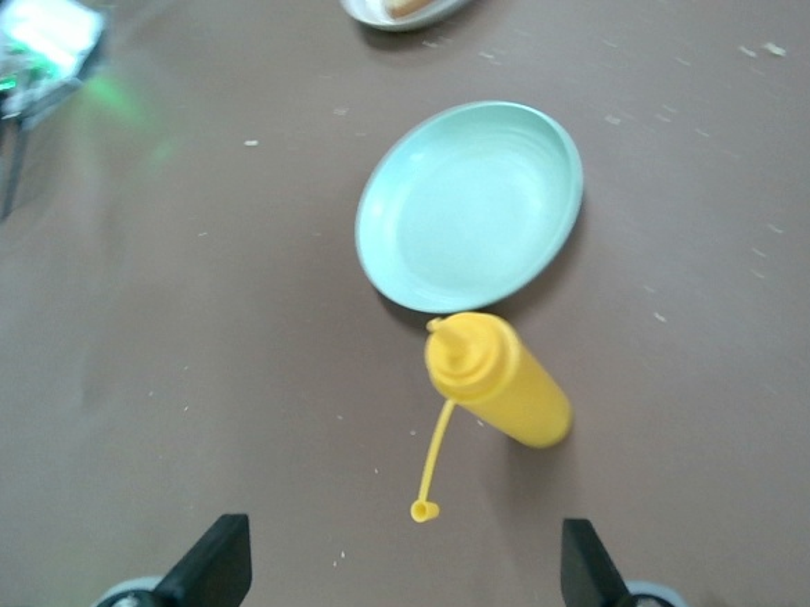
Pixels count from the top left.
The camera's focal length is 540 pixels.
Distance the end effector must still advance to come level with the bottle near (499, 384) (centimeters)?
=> 9.7 cm
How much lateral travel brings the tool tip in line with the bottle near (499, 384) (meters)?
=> Right by 0.037 m
